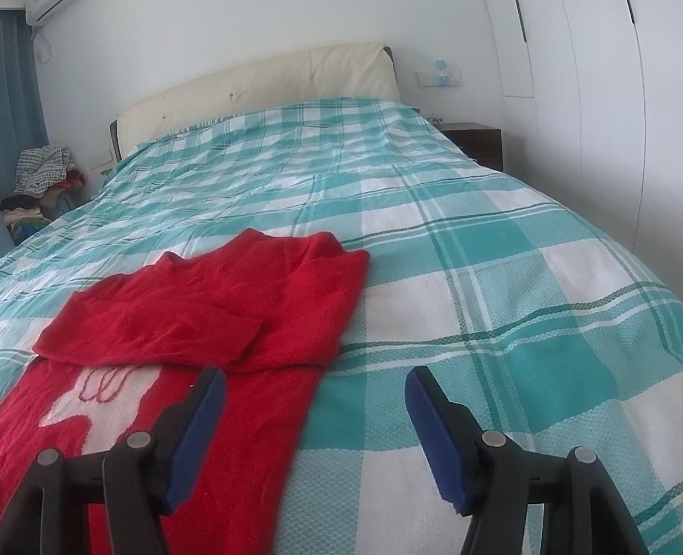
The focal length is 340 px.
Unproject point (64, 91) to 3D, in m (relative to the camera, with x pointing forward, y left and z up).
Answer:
(1.555, 1.996, 1.410)

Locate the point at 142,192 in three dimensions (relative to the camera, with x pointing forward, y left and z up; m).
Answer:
(1.183, 0.812, 0.360)

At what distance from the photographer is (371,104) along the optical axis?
4.666ft

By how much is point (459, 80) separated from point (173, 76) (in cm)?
166.3

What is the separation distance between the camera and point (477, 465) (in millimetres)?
69

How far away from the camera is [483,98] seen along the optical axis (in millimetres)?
1629

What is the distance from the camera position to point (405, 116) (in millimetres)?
1288

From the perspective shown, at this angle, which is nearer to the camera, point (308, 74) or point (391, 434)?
point (391, 434)

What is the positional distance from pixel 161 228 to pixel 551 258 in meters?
0.66

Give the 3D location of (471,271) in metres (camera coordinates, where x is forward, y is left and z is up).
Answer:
(0.294, -0.119, 0.006)

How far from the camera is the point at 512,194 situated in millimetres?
410

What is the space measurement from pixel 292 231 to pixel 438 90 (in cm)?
165.6

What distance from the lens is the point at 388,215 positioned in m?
0.43

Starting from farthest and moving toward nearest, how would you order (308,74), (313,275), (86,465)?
(308,74) → (313,275) → (86,465)

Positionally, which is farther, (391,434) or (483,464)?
(391,434)

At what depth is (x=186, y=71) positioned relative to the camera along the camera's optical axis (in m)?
1.56

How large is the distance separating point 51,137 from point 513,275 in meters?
3.00

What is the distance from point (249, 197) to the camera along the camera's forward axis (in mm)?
719

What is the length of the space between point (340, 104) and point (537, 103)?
963mm

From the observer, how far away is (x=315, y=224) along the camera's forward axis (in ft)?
1.52

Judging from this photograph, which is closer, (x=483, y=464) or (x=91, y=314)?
(x=483, y=464)

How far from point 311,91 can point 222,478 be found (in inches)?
66.52

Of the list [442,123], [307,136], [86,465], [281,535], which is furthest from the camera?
[442,123]
